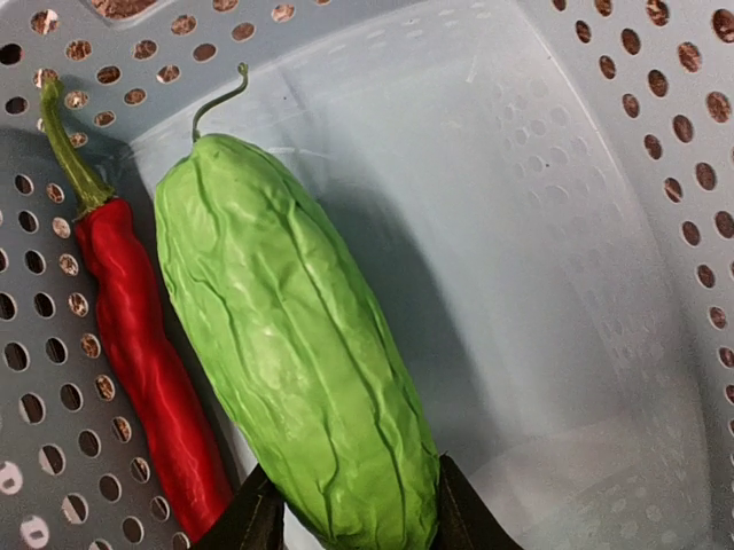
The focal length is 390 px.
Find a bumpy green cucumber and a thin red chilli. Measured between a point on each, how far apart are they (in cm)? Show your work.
Bumpy green cucumber: pixel (299, 345), depth ≈ 6.8 cm
Thin red chilli: pixel (143, 356), depth ≈ 10.9 cm
Offset in the image plane ≈ 5.8 cm
Depth offset = 10.9 - 6.8 = 4.1 cm
Straight-line distance = sqrt(offset in the image plane^2 + depth offset^2) = sqrt(5.8^2 + 4.1^2) = 7.1 cm
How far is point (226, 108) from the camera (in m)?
0.130
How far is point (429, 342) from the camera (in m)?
0.119
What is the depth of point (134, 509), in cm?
9.3
